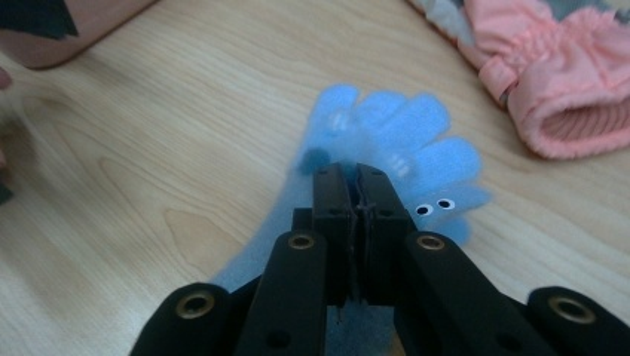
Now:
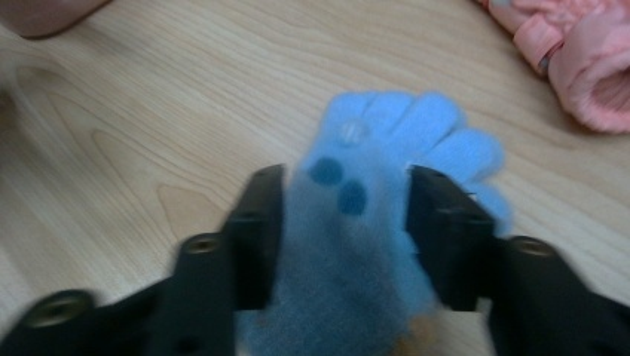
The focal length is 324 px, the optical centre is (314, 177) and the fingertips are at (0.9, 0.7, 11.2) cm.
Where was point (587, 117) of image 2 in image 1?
[538, 147]
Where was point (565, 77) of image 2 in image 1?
[519, 113]
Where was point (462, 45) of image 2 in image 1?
[435, 77]
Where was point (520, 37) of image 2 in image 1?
[484, 74]
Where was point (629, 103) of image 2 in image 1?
[571, 134]
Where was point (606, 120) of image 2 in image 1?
[554, 149]
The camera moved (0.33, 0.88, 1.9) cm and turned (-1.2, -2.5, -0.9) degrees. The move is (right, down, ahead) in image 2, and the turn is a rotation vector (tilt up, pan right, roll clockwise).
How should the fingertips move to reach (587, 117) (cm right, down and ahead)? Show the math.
In image 1: (538, 147)
Lens distortion: small
With the camera's turn undone = (538, 147) rotated by (1.2, 2.5, 0.9) degrees = (561, 143)
Shift in x = 561 - 587 = -26 px
Pixels from centre = 561 - 314 = 247 px
Depth = (focal length * move right - pixels from centre * move ahead) / shift = (324 * 0.33 - 247 * 1.9) / (-26) = (106.92 - 469.3) / (-26) = -362.38 / (-26) = 13.9 cm
Right of the camera: about 11.9 cm
Down from the camera: about -2.6 cm
Offset = (right, down, depth) - fingertips = (11.9, -2.6, 13.9) - (0.9, 0.7, 11.2) = (11.0, -3.3, 2.7) cm
Would closing now pinch that exact spot? no
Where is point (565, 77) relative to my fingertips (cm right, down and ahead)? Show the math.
In image 1: (519, 113)
Lens distortion: small
With the camera's turn undone = (519, 113) rotated by (1.2, 2.5, 0.9) degrees = (541, 107)
Shift in y = 107 - 77 = 30 px
Pixels from centre = 107 - 177 = -70 px
Depth = (focal length * move down - pixels from centre * move ahead) / shift = (324 * 0.88 - (-70) * 1.9) / 30 = (285.12 - (-133)) / 30 = 418.12 / 30 = 13.9 cm
Right of the camera = (x - centre x) * depth / focal length = (565 - 314) * 13.9 / 324 = 10.8 cm
Down from the camera = (y - centre y) * depth / focal length = (77 - 177) * 13.9 / 324 = -4.3 cm
Offset = (right, down, depth) - fingertips = (10.8, -4.3, 13.9) - (0.9, 0.7, 11.2) = (9.9, -5.0, 2.7) cm
Would closing now pinch that exact spot? no
